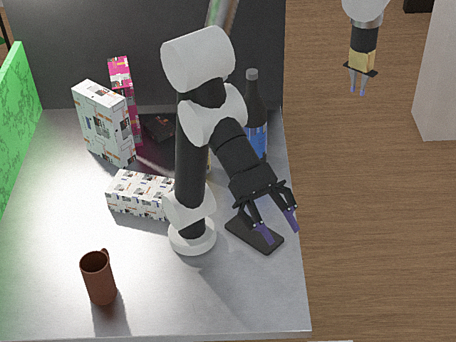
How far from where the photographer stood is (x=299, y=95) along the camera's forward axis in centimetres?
345.8

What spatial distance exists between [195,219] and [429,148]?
2.060 metres

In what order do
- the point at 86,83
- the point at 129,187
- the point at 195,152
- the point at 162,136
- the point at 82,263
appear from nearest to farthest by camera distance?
the point at 195,152 → the point at 82,263 → the point at 129,187 → the point at 86,83 → the point at 162,136

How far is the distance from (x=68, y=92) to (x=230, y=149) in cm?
99.0

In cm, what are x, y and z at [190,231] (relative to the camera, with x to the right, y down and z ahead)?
(-8.9, 14.3, 138.7)

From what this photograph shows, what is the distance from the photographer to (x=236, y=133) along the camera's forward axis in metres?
1.041

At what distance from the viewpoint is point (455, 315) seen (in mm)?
2297

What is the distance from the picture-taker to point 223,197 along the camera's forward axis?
5.115 ft

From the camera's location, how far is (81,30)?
5.603 feet

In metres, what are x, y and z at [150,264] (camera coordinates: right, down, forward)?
(-0.186, 0.225, 1.398)

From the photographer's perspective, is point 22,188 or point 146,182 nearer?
point 146,182

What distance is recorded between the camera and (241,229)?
1.460 meters

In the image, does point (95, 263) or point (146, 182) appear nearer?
point (95, 263)

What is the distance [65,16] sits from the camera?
1677mm

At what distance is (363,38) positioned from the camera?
4.387 ft

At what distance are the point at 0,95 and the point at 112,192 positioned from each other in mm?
406

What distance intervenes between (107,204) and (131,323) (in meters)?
0.363
